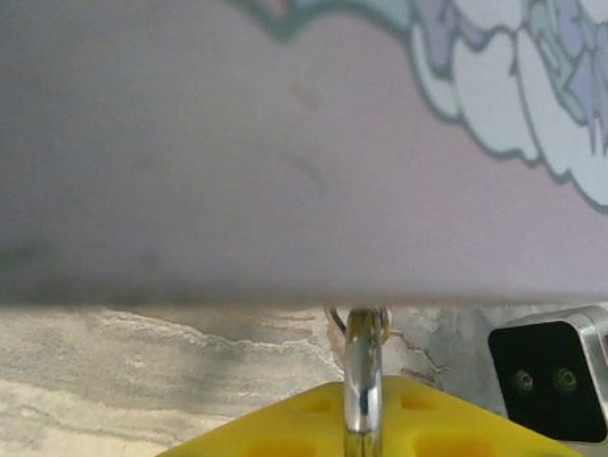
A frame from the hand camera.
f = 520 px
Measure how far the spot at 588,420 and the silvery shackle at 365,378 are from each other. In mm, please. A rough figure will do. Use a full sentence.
The straight-line distance between the spot at 588,420 and the silvery shackle at 365,378 is 115 millimetres.

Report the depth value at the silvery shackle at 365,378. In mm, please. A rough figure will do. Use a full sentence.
Looking through the camera, the silvery shackle at 365,378 is about 64 millimetres away.

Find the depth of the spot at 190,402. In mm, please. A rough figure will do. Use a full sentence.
The distance between the lens and the spot at 190,402 is 112 millimetres.

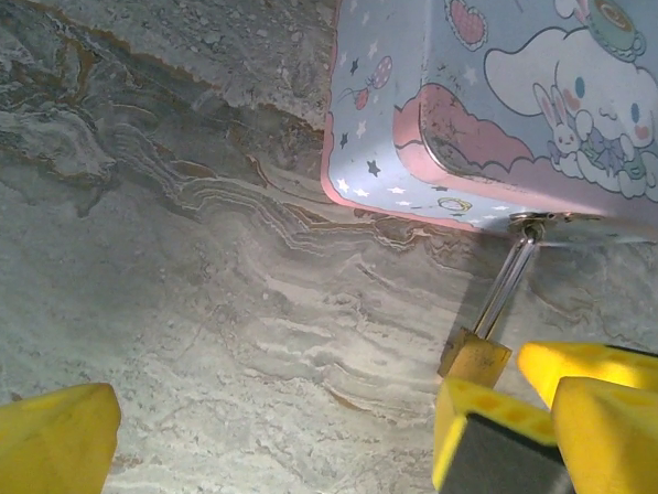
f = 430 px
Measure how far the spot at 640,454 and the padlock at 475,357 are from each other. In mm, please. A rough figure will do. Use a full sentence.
The straight-line distance between the spot at 640,454 and the padlock at 475,357 is 139 millimetres.

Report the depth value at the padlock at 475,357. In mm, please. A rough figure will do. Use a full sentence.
Looking through the camera, the padlock at 475,357 is about 203 millimetres away.

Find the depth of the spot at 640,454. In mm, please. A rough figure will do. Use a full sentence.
The distance between the lens and the spot at 640,454 is 68 millimetres.

